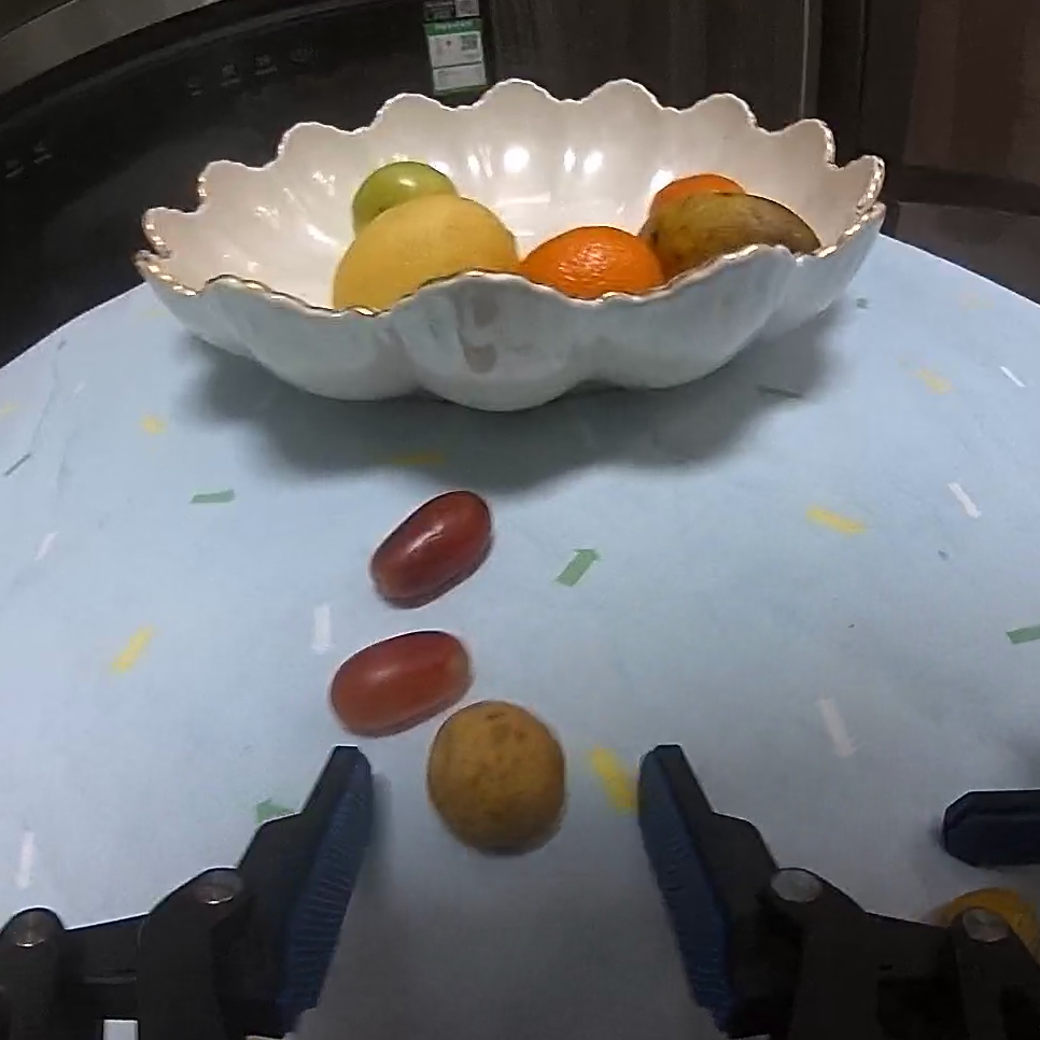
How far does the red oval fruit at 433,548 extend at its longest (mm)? about 34 millimetres
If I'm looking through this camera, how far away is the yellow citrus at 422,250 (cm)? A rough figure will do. about 17 centimetres
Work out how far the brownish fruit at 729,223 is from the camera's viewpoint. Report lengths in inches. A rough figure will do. about 6 inches
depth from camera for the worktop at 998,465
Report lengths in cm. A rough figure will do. about 17 centimetres
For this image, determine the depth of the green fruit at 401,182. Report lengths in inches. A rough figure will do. about 9 inches
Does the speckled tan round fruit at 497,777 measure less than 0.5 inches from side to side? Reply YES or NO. NO
